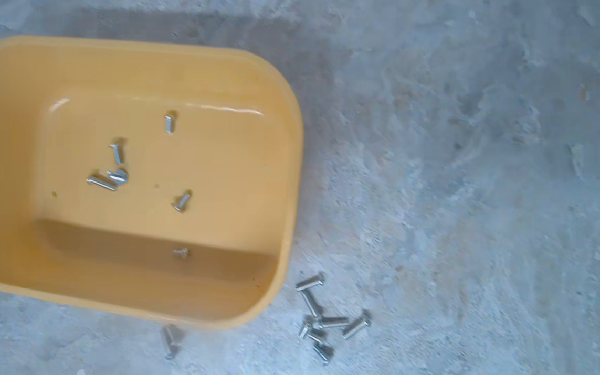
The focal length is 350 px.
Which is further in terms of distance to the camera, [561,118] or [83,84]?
[83,84]

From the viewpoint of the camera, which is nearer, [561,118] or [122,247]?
[561,118]

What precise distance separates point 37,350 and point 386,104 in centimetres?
36.4

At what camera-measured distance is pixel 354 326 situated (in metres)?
0.267

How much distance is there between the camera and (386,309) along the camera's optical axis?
0.271 m

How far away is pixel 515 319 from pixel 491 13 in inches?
8.26

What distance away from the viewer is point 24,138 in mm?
296

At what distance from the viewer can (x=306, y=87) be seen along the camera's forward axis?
29.0 centimetres

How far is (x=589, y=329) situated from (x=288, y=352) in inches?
8.71

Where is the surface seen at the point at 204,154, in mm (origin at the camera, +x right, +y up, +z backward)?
(-79, 23, -291)

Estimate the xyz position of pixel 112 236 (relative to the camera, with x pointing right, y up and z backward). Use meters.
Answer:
(-0.164, -0.041, -0.296)

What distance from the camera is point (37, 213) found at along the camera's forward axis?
12.02 inches

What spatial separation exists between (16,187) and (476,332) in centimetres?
39.0

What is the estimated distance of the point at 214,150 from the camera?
0.955ft

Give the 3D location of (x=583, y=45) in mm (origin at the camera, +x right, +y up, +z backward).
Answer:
(199, 91, -272)

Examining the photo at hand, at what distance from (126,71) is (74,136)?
0.284 ft

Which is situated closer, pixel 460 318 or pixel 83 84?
pixel 460 318

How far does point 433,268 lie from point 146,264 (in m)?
0.234

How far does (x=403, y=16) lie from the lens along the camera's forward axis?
0.940 ft

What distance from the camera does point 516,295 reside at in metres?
0.262

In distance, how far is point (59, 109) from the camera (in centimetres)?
30.6
